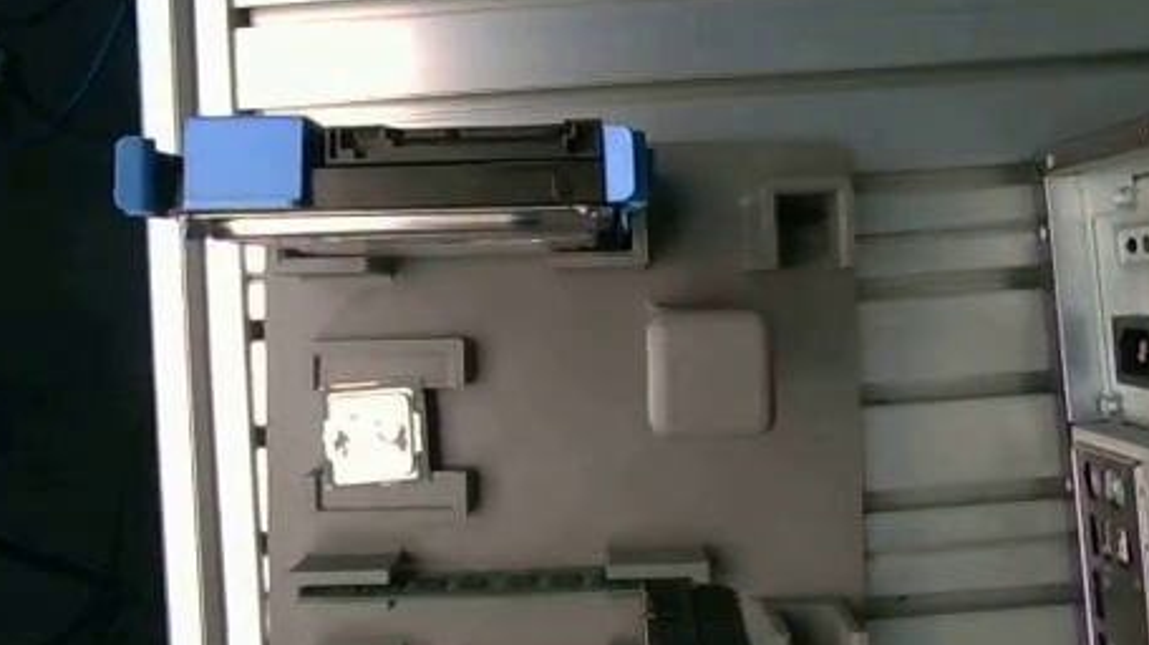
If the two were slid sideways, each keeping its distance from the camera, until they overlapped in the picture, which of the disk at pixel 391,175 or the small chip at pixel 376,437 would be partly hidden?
the small chip
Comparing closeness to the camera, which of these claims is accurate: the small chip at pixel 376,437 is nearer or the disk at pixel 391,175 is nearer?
the disk is nearer
